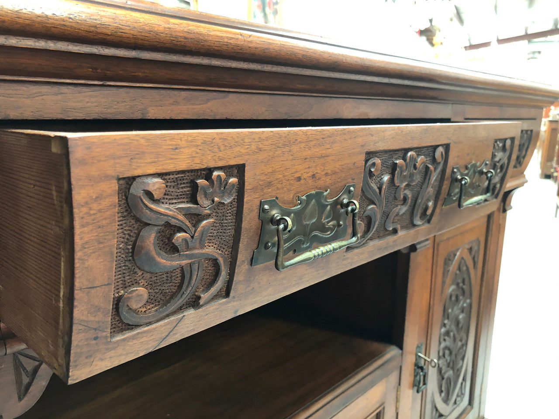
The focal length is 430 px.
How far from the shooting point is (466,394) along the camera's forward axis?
1.06 meters

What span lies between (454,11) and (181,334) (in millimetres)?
1353

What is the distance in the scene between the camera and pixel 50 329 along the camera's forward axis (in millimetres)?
292

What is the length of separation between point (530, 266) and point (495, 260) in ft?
6.10

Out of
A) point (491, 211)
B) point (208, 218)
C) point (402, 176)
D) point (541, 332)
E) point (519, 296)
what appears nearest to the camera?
point (208, 218)

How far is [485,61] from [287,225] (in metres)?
2.33

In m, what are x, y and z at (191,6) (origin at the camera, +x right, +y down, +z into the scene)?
(-0.13, -0.30, 0.64)

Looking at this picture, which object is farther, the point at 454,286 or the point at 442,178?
the point at 454,286

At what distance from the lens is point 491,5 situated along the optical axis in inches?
111

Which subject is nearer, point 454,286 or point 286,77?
point 286,77

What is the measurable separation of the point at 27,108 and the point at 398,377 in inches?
27.9

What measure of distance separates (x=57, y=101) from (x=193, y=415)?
0.45 meters

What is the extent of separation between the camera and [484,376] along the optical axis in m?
1.11

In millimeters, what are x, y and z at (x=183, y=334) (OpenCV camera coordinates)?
(-82, 106, 362)

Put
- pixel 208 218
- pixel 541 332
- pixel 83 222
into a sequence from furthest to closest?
pixel 541 332, pixel 208 218, pixel 83 222

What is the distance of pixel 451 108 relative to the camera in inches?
27.1

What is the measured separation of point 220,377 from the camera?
2.21 ft

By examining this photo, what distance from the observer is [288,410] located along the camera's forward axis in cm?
59

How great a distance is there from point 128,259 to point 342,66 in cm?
28

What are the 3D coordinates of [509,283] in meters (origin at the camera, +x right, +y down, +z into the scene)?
(1.28, 0.41, 2.37)

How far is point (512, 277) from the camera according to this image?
8.02 feet

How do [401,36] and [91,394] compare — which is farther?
[401,36]

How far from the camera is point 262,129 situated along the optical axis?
35 cm
